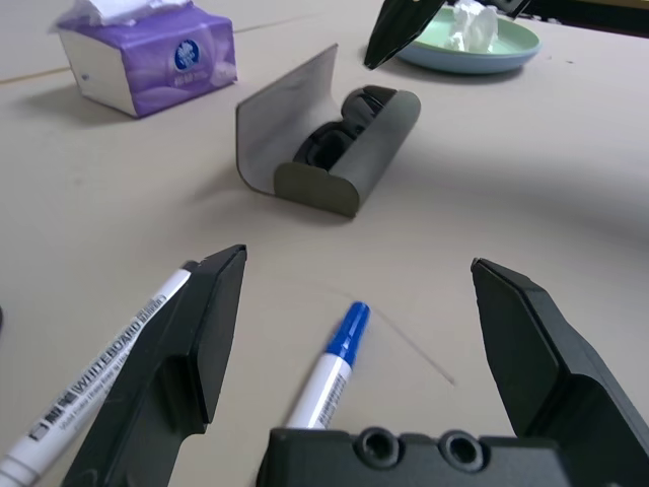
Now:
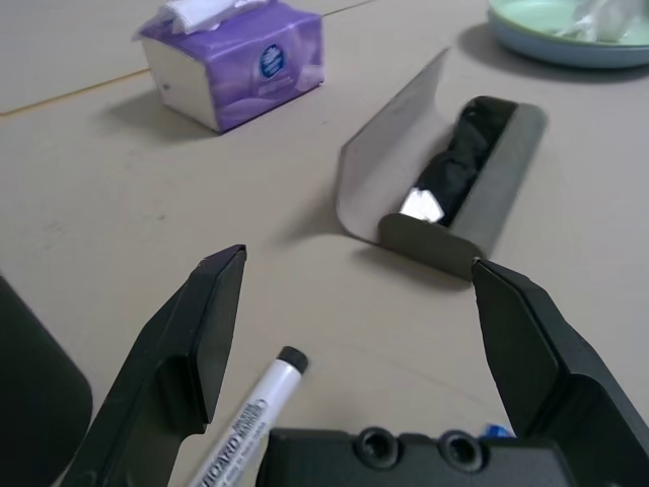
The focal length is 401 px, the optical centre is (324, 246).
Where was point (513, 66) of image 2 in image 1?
[403, 71]
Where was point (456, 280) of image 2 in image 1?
[339, 217]
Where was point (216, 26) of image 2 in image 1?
[132, 23]
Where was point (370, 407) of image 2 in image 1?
[262, 308]
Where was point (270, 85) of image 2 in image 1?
[185, 77]
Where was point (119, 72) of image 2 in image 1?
[37, 69]
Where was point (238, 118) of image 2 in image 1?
[156, 104]
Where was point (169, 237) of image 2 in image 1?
[86, 198]
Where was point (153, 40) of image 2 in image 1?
[71, 31]
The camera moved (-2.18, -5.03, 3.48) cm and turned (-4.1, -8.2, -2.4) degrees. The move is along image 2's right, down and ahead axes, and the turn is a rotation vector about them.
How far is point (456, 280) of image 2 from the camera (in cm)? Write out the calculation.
Match in image 1: (339, 217)
Lens distortion: small
Corrected for the turn = (339, 217) rotated by (4.1, 8.2, 2.4) degrees = (399, 189)
Parallax in y = 189 − 280 = -91 px
Pixels from centre = 189 − 246 = -57 px
Depth = (focal length × move down − pixels from centre × move ahead) ÷ parallax = (401 × (-5.03) − (-57) × 3.48) ÷ (-91) = (-2017.03 − (-198.36)) ÷ (-91) = -1818.67 ÷ (-91) = 20.0 cm
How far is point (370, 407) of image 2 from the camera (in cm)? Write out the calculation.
Match in image 1: (262, 308)
Lens distortion: small
Corrected for the turn = (262, 308) rotated by (4.1, 8.2, 2.4) degrees = (318, 277)
Parallax in y = 277 − 407 = -130 px
Pixels from centre = 277 − 246 = 31 px
Depth = (focal length × move down − pixels from centre × move ahead) ÷ parallax = (401 × (-5.03) − 31 × 3.48) ÷ (-130) = (-2017.03 − 107.88) ÷ (-130) = -2124.91 ÷ (-130) = 16.3 cm
